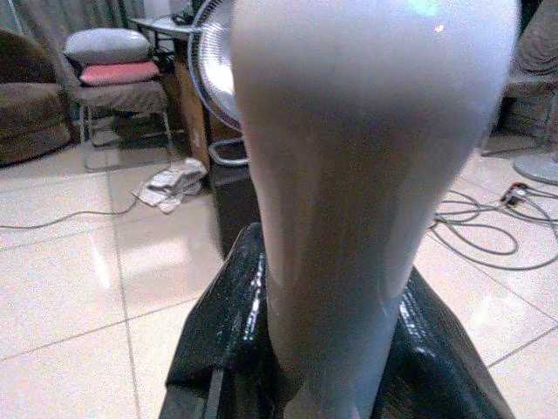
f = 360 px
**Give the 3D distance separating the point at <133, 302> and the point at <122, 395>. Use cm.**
26.7

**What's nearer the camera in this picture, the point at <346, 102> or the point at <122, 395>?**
point at <346, 102>

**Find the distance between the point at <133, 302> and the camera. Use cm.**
98.1

